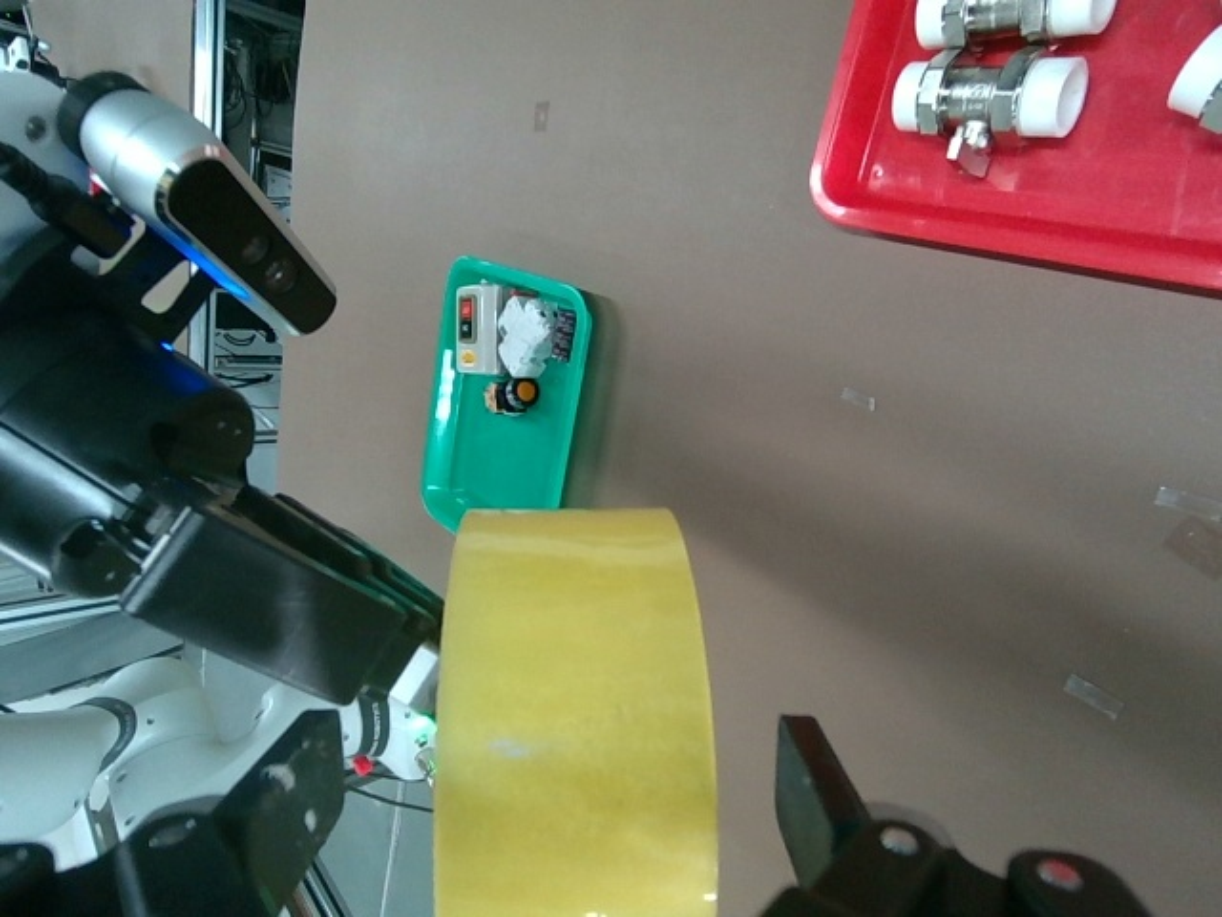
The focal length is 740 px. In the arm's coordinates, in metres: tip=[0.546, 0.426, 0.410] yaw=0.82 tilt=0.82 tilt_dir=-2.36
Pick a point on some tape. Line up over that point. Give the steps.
Tape: at (575, 797)
Where the gripper would land: (567, 730)
Error right in the picture ≈ 0.019 m
Error up in the picture ≈ -0.001 m
Picture right, in the arm's axes = (cos(yaw), sin(yaw)) = (cos(0.82), sin(0.82)) = (0.682, 0.731)
Picture up, in the arm's axes = (-sin(yaw), cos(yaw)) = (-0.731, 0.682)
Move = error right · picture right + error up · picture up = 0.019 · (0.682, 0.731) + (-0.001) · (-0.731, 0.682) = (0.014, 0.013) m
Target = tip + move = (0.546, 0.426) + (0.014, 0.013) = (0.560, 0.439) m
Length of the move = √(0.014² + 0.013²) = 0.019 m
Already lined up (within 0.02 m)? 0.019 < 0.02, so yes
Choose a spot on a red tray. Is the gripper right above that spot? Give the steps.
Red tray: at (1117, 199)
Where the gripper would land: (567, 730)
Error right in the picture ≈ 0.009 m
Error up in the picture ≈ 0.182 m
Picture right, in the arm's axes = (cos(yaw), sin(yaw)) = (cos(0.82), sin(0.82)) = (0.682, 0.731)
Picture up, in the arm's axes = (-sin(yaw), cos(yaw)) = (-0.731, 0.682)
Move = error right · picture right + error up · picture up = 0.009 · (0.682, 0.731) + 0.182 · (-0.731, 0.682) = (-0.127, 0.131) m
Target = tip + move = (0.546, 0.426) + (-0.127, 0.131) = (0.419, 0.557) m
Length of the move = √((-0.127)² + 0.131²) = 0.182 m
Lined up (within 0.02 m)? 0.182 ≥ 0.02, so no
